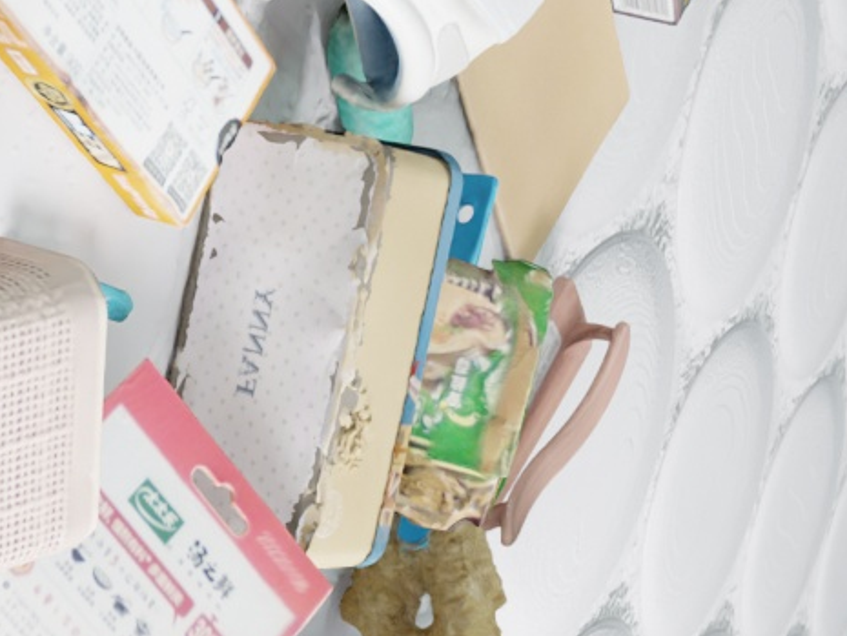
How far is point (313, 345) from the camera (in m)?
0.62
